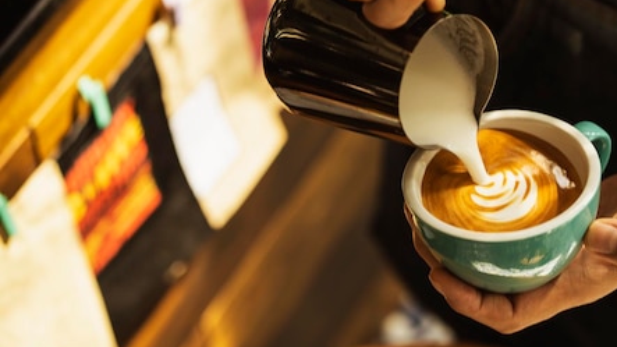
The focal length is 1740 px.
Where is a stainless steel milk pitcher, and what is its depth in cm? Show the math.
Location: (358, 57)
Endpoints: (263, 46), (495, 71)
Size in pixels = sqrt((495 - 263)^2 + (71 - 46)^2) = 233 px
Actual size ≈ 11.6 cm
Depth = focal length * actual size / size in pixels = 1740 * 11.6 / 233 = 86.6 cm
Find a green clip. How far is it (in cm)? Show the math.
Location: (96, 101)
Endpoints: (84, 75), (107, 126)
Size in pixels = sqrt((107 - 84)^2 + (126 - 75)^2) = 56 px
Actual size ≈ 3.5 cm
Depth = focal length * actual size / size in pixels = 1740 * 3.5 / 56 = 108.8 cm
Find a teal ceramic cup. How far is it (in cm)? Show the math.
Location: (522, 244)
Endpoints: (447, 266), (609, 138)
Size in pixels = sqrt((609 - 447)^2 + (266 - 138)^2) = 206 px
Actual size ≈ 10.9 cm
Depth = focal length * actual size / size in pixels = 1740 * 10.9 / 206 = 92.1 cm
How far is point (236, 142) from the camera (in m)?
1.305
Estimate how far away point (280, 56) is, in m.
0.878
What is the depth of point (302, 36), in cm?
86.6
